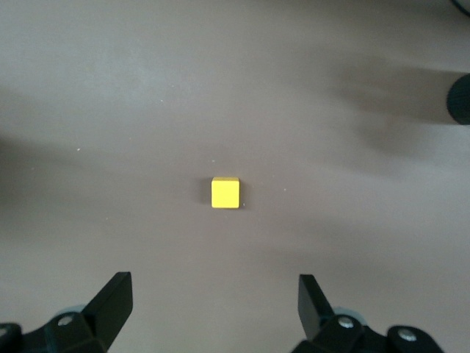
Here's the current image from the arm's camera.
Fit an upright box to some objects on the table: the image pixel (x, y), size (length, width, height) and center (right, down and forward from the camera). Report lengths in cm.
yellow cube: [225, 190]; [5.4, 4.7, 4.1]; [-1.8, 2.9, 54.1] cm

